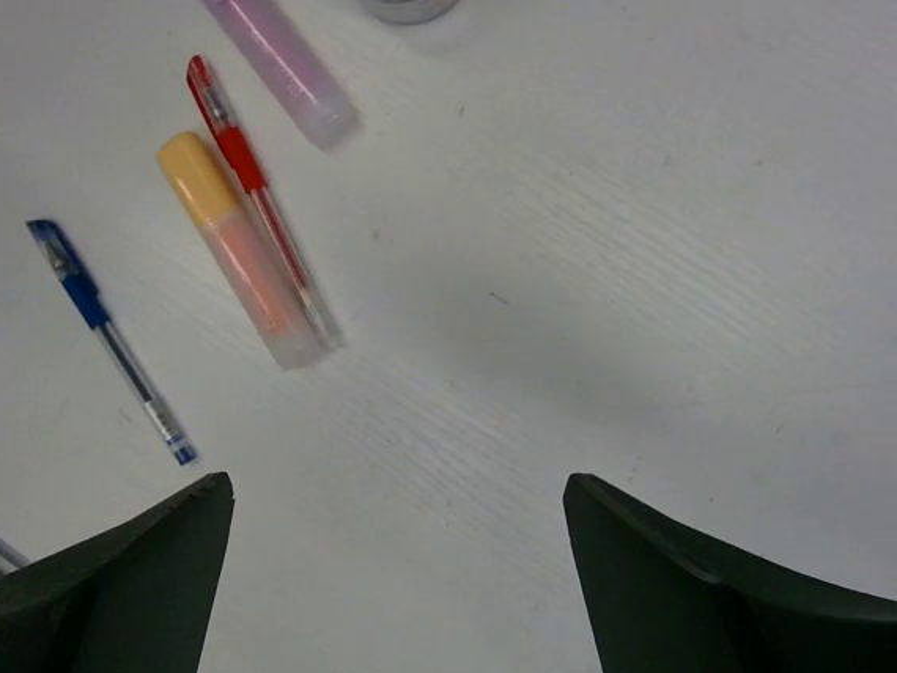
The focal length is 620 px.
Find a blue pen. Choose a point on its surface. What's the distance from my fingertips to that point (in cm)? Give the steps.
Where the fingertips would meet: pixel (392, 479), depth ≈ 14.9 cm
Blue pen: pixel (49, 236), depth ≈ 31.4 cm
Forward = object depth - fingertip depth = 31.4 - 14.9 = 16.5 cm
Right of the fingertips ≈ -17.8 cm
Down from the fingertips ≈ -9.8 cm
Straight-line distance = sqrt(forward^2 + right^2 + down^2) = sqrt(16.5^2 + (-17.8)^2 + (-9.8)^2) = 26.2 cm
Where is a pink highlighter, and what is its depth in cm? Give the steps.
Location: (255, 24)
Edge pixels: (261, 78), (306, 43)
Span in the image = sqrt((306 - 261)^2 + (78 - 43)^2) = 57 px
True span ≈ 2.5 cm
Depth = focal length * true span / span in the image = 620 * 2.5 / 57 = 27.2 cm
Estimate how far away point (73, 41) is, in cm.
29.9
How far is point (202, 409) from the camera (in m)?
0.316
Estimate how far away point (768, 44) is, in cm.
23.2
